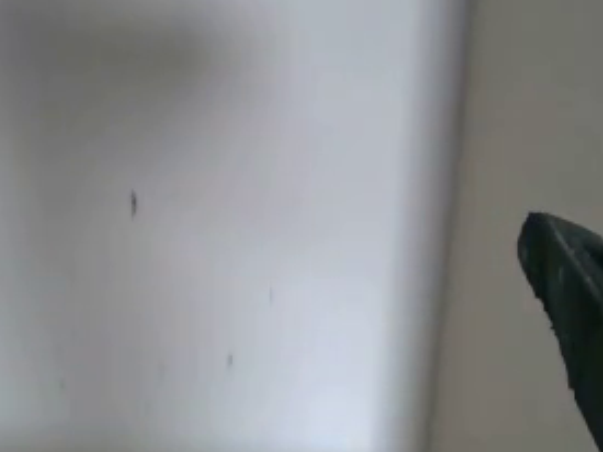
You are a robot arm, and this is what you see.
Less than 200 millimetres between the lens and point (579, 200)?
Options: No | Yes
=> No
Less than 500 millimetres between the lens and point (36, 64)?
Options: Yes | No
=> Yes
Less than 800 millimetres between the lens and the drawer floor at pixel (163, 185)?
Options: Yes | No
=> Yes
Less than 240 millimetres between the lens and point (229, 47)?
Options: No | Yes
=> No
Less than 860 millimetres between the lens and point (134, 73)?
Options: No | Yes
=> Yes
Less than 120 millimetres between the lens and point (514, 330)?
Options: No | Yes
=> No
